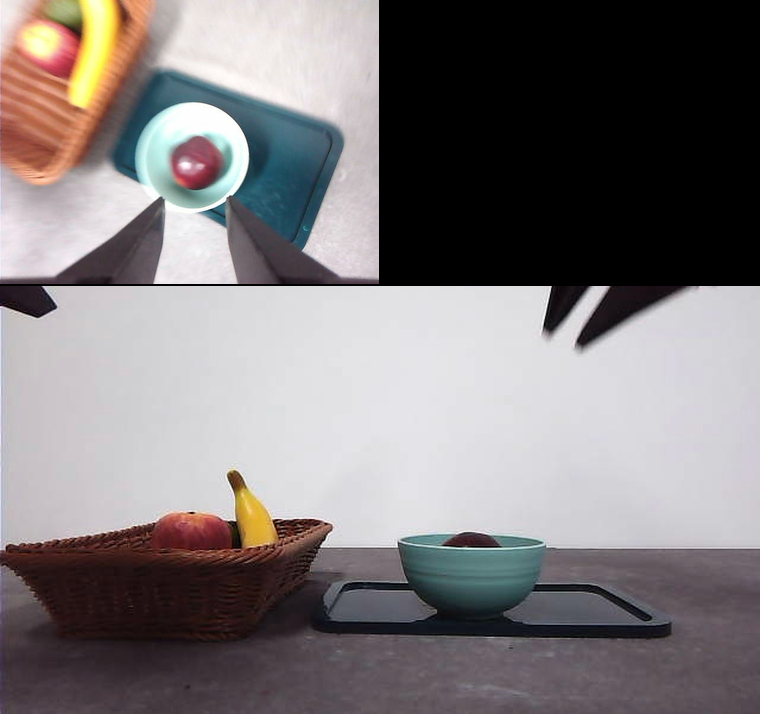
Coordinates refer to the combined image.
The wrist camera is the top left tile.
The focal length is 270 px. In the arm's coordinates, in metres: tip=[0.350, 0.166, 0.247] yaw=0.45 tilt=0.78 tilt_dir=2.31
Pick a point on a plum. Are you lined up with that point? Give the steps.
Plum: at (196, 163)
Going straight down, the gripper lands at: (242, 230)
Offset right in the image ≈ -0.038 m
Offset up in the image ≈ 0.065 m
Image right, in the arm's axes = (cos(yaw), sin(yaw)) = (cos(0.45), sin(0.45)) = (0.900, 0.435)
Image up, in the arm's axes = (-sin(yaw), cos(yaw)) = (-0.435, 0.900)
Move = offset right × image right + offset up × image up = -0.038 × (0.900, 0.435) + 0.065 × (-0.435, 0.900) = (-0.062, 0.042) m
New position = tip + move = (0.350, 0.166) + (-0.062, 0.042) = (0.288, 0.208) m
Length of the move = √((-0.062)² + 0.042²) = 0.075 m
Lined up (within 0.02 m)? 0.075 ≥ 0.02, so no
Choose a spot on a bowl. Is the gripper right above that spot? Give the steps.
Bowl: at (155, 138)
Going straight down, the gripper lands at: (242, 230)
Offset right in the image ≈ -0.091 m
Offset up in the image ≈ 0.102 m
Image right, in the arm's axes = (cos(yaw), sin(yaw)) = (cos(0.45), sin(0.45)) = (0.900, 0.435)
Image up, in the arm's axes = (-sin(yaw), cos(yaw)) = (-0.435, 0.900)
Move = offset right × image right + offset up × image up = -0.091 × (0.900, 0.435) + 0.102 × (-0.435, 0.900) = (-0.126, 0.052) m
New position = tip + move = (0.350, 0.166) + (-0.126, 0.052) = (0.224, 0.218) m
Length of the move = √((-0.126)² + 0.052²) = 0.136 m
Lined up (within 0.02 m)? 0.136 ≥ 0.02, so no
